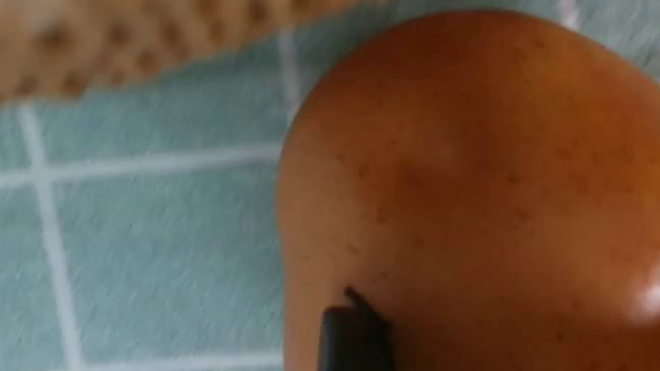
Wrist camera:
From the lens, the point at (511,263) is about 4 inches away.
The point at (119,185) sits 6 inches from the camera.
Measured from the camera, the point at (28,217) is 6 inches away.
Given the point at (19,187) and the point at (349,369), the farther one from the lens is the point at (19,187).
The distance from the camera to the point at (86,312) is 6 inches.
The 3D distance between the point at (86,312) and the point at (19,187) comes to 1 inch.
The estimated depth of the point at (628,35) from the camera is 6 inches.
The point at (349,369) lies at a distance from the point at (119,185) of about 3 inches.
